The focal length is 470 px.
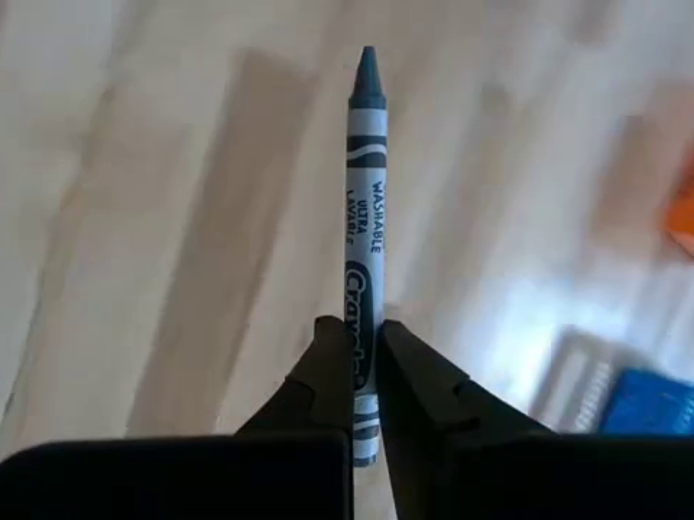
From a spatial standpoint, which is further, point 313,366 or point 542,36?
point 542,36

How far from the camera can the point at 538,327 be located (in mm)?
344

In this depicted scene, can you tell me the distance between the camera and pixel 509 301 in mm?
324

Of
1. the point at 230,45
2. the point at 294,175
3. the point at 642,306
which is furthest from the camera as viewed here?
the point at 642,306

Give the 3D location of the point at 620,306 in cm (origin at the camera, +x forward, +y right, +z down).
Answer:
(38.1, 21.9, 3.8)

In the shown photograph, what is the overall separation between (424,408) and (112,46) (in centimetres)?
19.6

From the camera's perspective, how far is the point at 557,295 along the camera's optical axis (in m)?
0.344

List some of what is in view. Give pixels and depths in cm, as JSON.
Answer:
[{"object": "grey crayon", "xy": [362, 217], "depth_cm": 9.5}]

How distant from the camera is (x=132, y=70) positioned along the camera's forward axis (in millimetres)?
194

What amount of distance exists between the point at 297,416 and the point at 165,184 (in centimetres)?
17.5

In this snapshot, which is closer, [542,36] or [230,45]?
[230,45]

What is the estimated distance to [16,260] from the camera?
191 mm

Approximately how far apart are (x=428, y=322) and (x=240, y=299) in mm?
122

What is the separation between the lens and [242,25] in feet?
0.686

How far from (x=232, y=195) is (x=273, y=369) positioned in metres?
0.098

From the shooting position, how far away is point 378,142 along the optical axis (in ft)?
0.305

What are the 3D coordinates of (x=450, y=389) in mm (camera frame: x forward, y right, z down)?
(72, 16, 20)

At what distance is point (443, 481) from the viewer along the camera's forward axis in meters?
0.060
